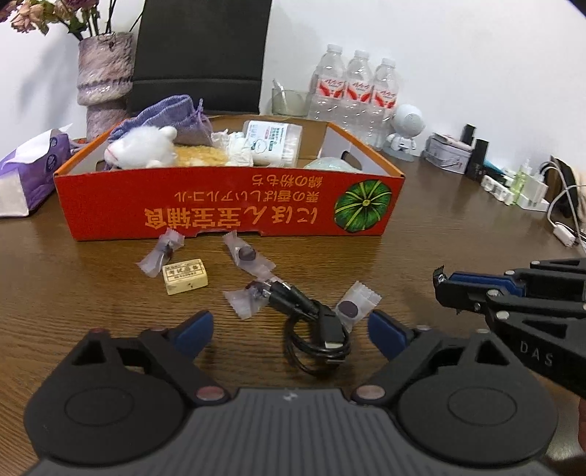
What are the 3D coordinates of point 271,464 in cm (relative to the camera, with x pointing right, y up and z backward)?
(-0.4, -3.9, -3.8)

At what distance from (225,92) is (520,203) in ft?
2.394

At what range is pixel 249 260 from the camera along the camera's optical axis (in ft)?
0.707

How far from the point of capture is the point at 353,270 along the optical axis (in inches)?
9.21

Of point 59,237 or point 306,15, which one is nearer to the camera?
point 59,237

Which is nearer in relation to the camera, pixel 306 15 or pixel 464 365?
pixel 464 365

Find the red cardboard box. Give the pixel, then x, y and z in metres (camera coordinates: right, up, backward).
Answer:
(226, 211), at (-0.054, 0.030, -0.225)

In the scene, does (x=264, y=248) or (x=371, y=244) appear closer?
(x=264, y=248)

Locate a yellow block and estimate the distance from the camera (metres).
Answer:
(185,275), 0.184 metres

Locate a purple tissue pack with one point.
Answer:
[29, 168]

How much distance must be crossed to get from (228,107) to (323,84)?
0.662ft

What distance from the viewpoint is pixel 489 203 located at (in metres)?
0.470

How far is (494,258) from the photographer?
288 mm

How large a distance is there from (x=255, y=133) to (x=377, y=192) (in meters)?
0.204

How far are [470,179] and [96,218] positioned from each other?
764mm

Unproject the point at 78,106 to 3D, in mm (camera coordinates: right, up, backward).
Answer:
(-532, 352, -460)

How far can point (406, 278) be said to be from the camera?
23.4 cm

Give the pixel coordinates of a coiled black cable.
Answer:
(315, 329)

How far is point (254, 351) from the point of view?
0.516ft

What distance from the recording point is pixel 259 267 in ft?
0.700

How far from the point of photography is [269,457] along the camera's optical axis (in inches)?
1.55
